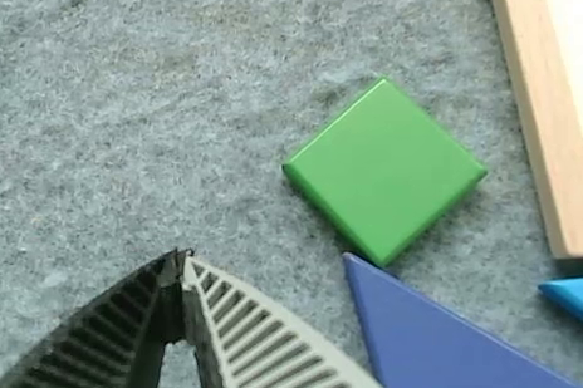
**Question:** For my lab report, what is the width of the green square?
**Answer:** 3.5 centimetres

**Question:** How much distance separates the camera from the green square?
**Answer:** 13.7 centimetres

